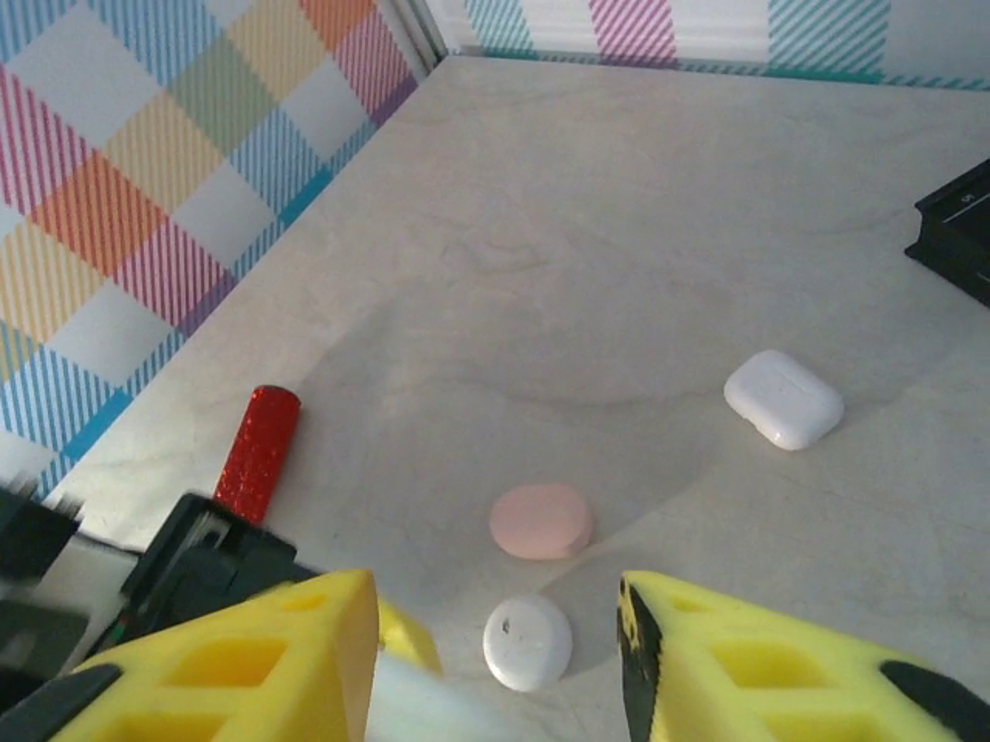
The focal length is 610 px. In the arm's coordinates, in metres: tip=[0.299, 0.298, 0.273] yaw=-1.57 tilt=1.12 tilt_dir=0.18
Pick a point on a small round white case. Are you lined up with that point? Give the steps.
Small round white case: pixel (526, 643)
Going straight down, the gripper lands: below the image
Error right in the image ≈ -0.072 m
Error up in the image ≈ 0.047 m
Image right, in the arm's axes = (cos(yaw), sin(yaw)) = (cos(-1.57), sin(-1.57)) = (0.001, -1.000)
Image up, in the arm's axes = (-sin(yaw), cos(yaw)) = (1.000, 0.001)
Move = error right × image right + error up × image up = -0.072 × (0.001, -1.000) + 0.047 × (1.000, 0.001) = (0.047, 0.072) m
New position = tip + move = (0.299, 0.298) + (0.047, 0.072) = (0.346, 0.370) m
Length of the move = √(0.047² + 0.072²) = 0.086 m
Lined up (within 0.02 m)? 0.086 ≥ 0.02, so no
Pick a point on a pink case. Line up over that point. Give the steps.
Pink case: pixel (542, 521)
Going straight down, the gripper lands: below the image
Error right in the image ≈ -0.058 m
Error up in the image ≈ 0.111 m
Image right, in the arm's axes = (cos(yaw), sin(yaw)) = (cos(-1.57), sin(-1.57)) = (0.001, -1.000)
Image up, in the arm's axes = (-sin(yaw), cos(yaw)) = (1.000, 0.001)
Move = error right × image right + error up × image up = -0.058 × (0.001, -1.000) + 0.111 × (1.000, 0.001) = (0.111, 0.058) m
New position = tip + move = (0.299, 0.298) + (0.111, 0.058) = (0.410, 0.356) m
Length of the move = √(0.111² + 0.058²) = 0.125 m
Lined up to begin with (within 0.02 m)? 0.125 ≥ 0.02, so no
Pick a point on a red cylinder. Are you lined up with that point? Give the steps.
Red cylinder: pixel (256, 452)
Going straight down, the gripper lands: below the image
Error right in the image ≈ -0.279 m
Error up in the image ≈ 0.197 m
Image right, in the arm's axes = (cos(yaw), sin(yaw)) = (cos(-1.57), sin(-1.57)) = (0.001, -1.000)
Image up, in the arm's axes = (-sin(yaw), cos(yaw)) = (1.000, 0.001)
Move = error right × image right + error up × image up = -0.279 × (0.001, -1.000) + 0.197 × (1.000, 0.001) = (0.197, 0.279) m
New position = tip + move = (0.299, 0.298) + (0.197, 0.279) = (0.496, 0.577) m
Length of the move = √(0.197² + 0.279²) = 0.342 m
Lined up (within 0.02 m)? 0.342 ≥ 0.02, so no
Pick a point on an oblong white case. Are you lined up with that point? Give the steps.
Oblong white case: pixel (785, 399)
Going straight down, the gripper lands: below the image
Error right in the image ≈ 0.086 m
Error up in the image ≈ 0.161 m
Image right, in the arm's axes = (cos(yaw), sin(yaw)) = (cos(-1.57), sin(-1.57)) = (0.001, -1.000)
Image up, in the arm's axes = (-sin(yaw), cos(yaw)) = (1.000, 0.001)
Move = error right × image right + error up × image up = 0.086 × (0.001, -1.000) + 0.161 × (1.000, 0.001) = (0.161, -0.086) m
New position = tip + move = (0.299, 0.298) + (0.161, -0.086) = (0.460, 0.212) m
Length of the move = √(0.161² + (-0.086)²) = 0.183 m
Lined up (within 0.02 m)? 0.183 ≥ 0.02, so no
